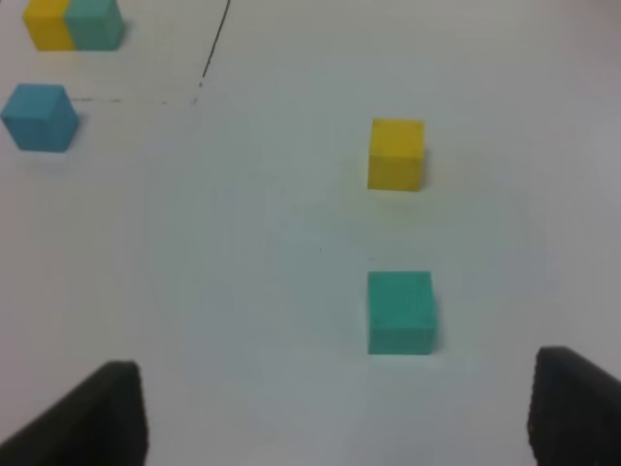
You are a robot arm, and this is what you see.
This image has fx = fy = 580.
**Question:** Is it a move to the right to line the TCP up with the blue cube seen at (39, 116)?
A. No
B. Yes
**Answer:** A. No

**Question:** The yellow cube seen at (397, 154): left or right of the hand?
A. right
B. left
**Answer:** A. right

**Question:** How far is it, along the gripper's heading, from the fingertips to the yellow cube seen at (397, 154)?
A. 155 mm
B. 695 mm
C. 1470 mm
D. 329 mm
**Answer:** D. 329 mm

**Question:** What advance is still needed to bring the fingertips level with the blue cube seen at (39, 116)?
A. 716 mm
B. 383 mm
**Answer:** B. 383 mm

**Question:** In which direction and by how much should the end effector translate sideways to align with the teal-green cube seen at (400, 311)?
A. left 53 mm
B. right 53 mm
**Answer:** B. right 53 mm

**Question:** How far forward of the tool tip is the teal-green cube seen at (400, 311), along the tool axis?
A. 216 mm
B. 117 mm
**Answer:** A. 216 mm

